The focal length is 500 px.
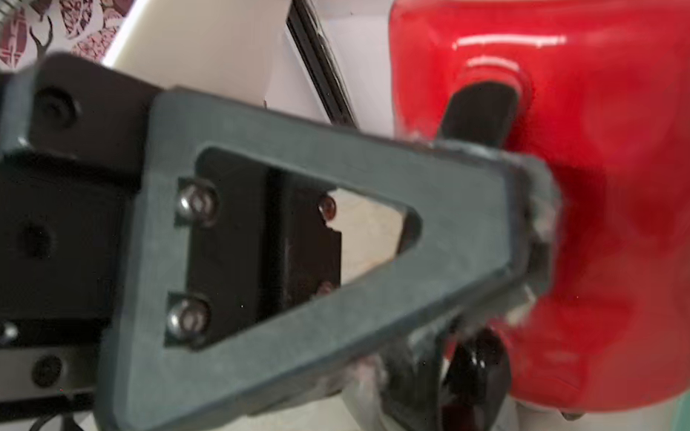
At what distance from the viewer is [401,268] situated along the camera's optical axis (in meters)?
0.076

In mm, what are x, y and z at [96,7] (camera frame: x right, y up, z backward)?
(-319, 254, -645)

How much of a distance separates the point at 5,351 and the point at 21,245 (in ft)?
0.064

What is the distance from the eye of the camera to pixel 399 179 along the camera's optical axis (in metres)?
0.078

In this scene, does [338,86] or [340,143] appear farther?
[338,86]

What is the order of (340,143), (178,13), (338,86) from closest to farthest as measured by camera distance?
(340,143)
(178,13)
(338,86)

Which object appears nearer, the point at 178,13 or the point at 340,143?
the point at 340,143

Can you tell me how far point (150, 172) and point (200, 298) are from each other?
26 mm

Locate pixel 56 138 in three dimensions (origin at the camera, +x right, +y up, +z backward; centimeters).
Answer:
(-5.3, 1.4, -9.4)

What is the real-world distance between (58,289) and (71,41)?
65.1 cm

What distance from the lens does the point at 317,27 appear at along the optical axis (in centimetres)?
82.6

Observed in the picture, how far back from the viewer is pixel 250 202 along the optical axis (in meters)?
0.109

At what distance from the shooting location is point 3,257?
0.092 meters

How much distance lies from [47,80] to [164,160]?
0.079 ft

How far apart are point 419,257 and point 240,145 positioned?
0.136 feet

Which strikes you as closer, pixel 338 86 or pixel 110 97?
pixel 110 97

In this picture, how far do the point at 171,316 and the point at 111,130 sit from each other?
37 millimetres

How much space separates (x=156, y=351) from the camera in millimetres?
95

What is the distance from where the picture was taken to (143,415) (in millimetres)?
94

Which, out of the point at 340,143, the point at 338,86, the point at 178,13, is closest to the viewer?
the point at 340,143

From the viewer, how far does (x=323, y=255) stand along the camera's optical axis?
0.417 feet

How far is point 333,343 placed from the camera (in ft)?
0.263

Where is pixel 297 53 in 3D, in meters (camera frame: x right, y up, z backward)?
(-0.080, 0.262, -0.840)
